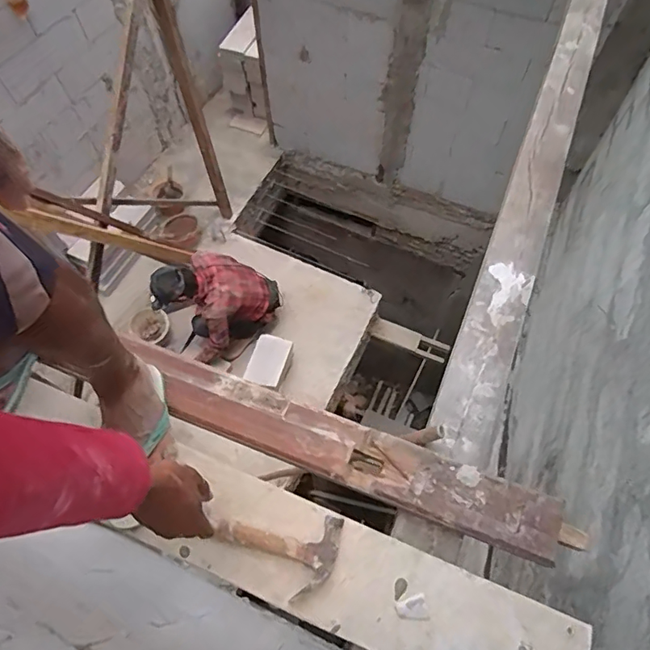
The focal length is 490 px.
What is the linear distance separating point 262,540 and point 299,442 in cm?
16.4

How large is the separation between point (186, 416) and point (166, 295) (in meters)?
1.78

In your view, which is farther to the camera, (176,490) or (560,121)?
(560,121)

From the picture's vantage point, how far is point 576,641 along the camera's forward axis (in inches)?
27.89

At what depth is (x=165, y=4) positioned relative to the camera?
239.0 centimetres

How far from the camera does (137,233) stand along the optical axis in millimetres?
2671

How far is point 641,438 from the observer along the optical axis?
1061 millimetres

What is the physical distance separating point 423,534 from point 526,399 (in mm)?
1554

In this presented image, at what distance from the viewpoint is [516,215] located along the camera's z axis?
3.880 ft

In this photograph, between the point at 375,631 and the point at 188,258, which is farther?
the point at 188,258

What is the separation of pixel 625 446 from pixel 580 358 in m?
0.55

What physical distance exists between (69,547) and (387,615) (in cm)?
116.8

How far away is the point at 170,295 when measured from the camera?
8.255 ft

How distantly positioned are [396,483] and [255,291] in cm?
202.6

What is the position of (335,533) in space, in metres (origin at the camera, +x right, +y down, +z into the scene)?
(0.017, 0.317, 0.759)

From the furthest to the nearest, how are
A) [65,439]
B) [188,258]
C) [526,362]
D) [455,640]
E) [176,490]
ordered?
[188,258]
[526,362]
[455,640]
[176,490]
[65,439]

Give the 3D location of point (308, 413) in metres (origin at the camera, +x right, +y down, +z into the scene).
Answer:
(-0.029, 0.158, 0.891)

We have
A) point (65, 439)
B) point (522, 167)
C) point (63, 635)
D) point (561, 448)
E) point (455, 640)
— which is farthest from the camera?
point (561, 448)

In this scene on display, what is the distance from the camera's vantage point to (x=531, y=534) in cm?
78.3

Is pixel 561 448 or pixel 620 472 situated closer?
pixel 620 472

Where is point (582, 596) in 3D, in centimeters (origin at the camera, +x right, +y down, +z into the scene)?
(59.1, 62.0, 111.7)

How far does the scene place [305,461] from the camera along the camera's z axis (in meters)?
0.84

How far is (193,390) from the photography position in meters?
0.89
